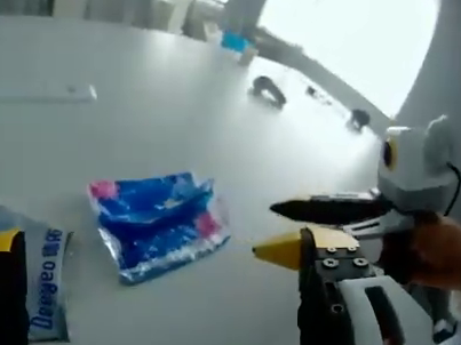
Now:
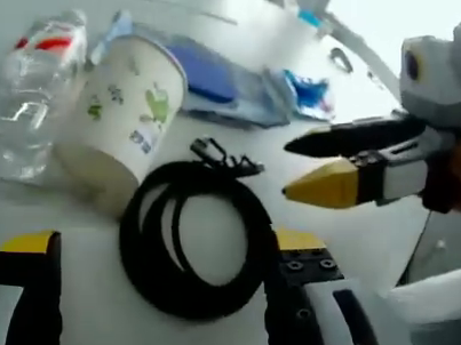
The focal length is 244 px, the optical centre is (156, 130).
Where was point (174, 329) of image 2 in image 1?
out of view
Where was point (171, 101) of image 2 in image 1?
out of view
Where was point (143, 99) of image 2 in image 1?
out of view
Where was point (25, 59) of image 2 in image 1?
out of view
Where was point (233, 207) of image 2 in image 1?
out of view
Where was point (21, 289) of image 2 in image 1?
on the gripper
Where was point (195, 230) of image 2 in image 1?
out of view
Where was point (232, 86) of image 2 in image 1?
out of view
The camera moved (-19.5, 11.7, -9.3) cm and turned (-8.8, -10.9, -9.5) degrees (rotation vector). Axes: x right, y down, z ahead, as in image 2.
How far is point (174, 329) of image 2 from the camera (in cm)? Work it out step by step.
In image 1: out of view, so can't triangulate
Depth ~ 10.2 cm
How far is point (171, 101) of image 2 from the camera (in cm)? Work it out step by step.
In image 1: out of view, so can't triangulate
Depth ~ 14.9 cm
